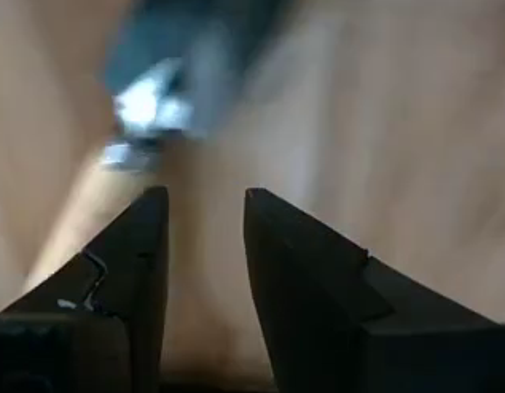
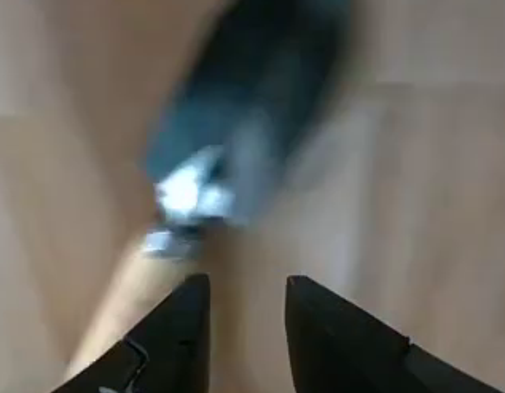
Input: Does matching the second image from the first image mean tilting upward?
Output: yes
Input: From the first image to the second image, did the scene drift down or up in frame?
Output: down
